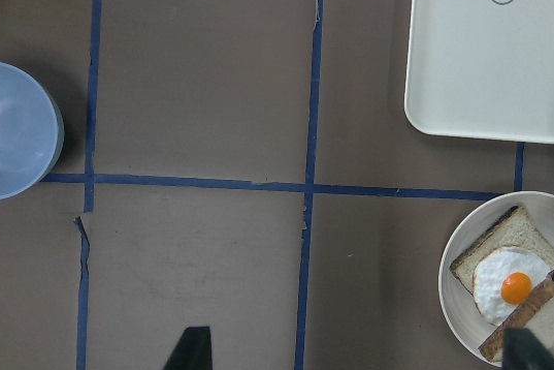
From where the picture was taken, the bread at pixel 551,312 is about 43.7 cm away.
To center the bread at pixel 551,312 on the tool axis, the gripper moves 20.3 cm to the right and 10.4 cm down.
